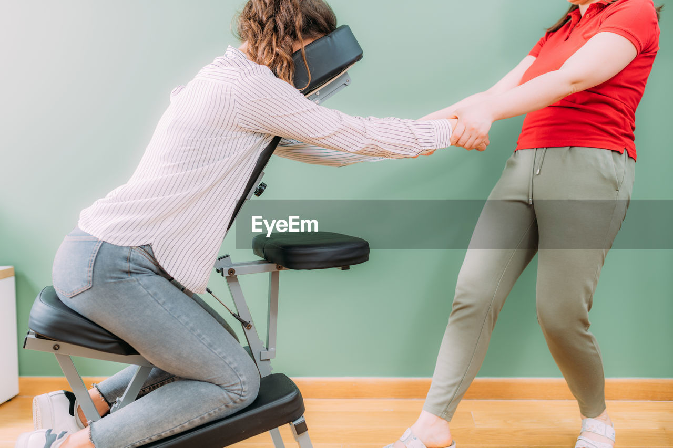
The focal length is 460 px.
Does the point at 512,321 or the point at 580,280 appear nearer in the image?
the point at 580,280

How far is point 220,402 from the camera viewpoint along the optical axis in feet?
3.10

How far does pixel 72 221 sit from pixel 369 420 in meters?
1.28

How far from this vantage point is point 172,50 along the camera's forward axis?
1.60m

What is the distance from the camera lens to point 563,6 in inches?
61.1

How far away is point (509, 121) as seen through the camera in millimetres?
1607

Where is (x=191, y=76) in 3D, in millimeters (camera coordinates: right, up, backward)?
(-508, 518, -1615)

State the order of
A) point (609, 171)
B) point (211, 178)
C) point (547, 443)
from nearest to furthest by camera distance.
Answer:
point (211, 178)
point (609, 171)
point (547, 443)

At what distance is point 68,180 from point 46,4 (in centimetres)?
61

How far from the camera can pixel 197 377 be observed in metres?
0.95

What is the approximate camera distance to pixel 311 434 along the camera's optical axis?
1492mm

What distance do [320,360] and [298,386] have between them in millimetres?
132

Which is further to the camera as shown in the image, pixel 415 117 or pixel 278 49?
pixel 415 117

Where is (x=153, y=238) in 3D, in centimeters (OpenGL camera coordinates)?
(-36, -3, -91)

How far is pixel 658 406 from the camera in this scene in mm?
1632

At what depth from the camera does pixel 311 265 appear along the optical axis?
1.05m

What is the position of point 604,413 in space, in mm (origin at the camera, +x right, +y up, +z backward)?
(769, -543, -1321)

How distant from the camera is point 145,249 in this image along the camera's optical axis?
0.92 m

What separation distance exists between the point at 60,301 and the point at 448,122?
0.92 metres

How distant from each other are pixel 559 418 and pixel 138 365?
1.35 meters

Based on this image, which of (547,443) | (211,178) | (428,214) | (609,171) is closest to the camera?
(211,178)

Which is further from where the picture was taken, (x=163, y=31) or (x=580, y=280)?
(x=163, y=31)

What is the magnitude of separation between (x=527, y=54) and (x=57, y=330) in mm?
1562
